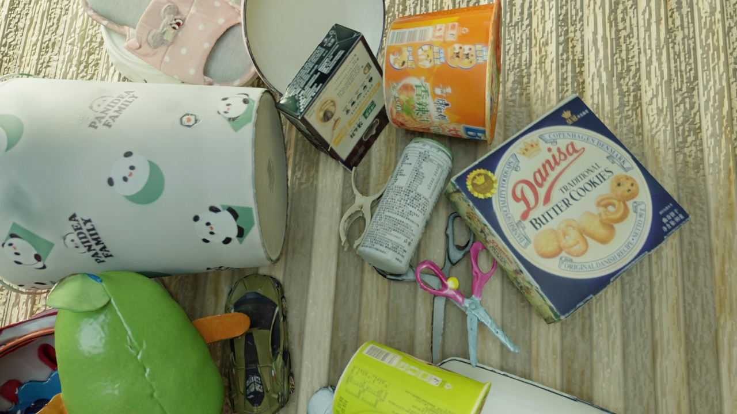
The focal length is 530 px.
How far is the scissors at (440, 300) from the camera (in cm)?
57.5
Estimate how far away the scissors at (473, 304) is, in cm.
55.2
